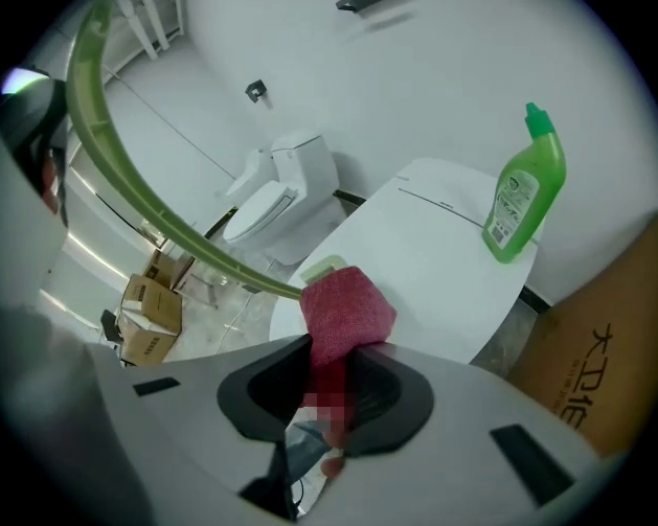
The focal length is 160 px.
Of the pair the spot at (246, 155) and the red cloth at pixel (344, 315), the one farther out is the spot at (246, 155).
Of the pair the spot at (372, 161) and the spot at (364, 326), the one farther out is the spot at (372, 161).
Of the pair the spot at (326, 219) and the spot at (350, 126), the one farther out is the spot at (326, 219).
Of the pair the spot at (317, 289) and the spot at (454, 295), the one farther out is the spot at (454, 295).
The red cloth at pixel (344, 315) and the spot at (246, 155) are 89.9 inches apart.
The actual distance between the spot at (454, 295) and the spot at (350, 126) is close to 30.9 inches.
The Euclidean distance from the spot at (372, 161) to the spot at (364, 326) measures 32.1 inches.
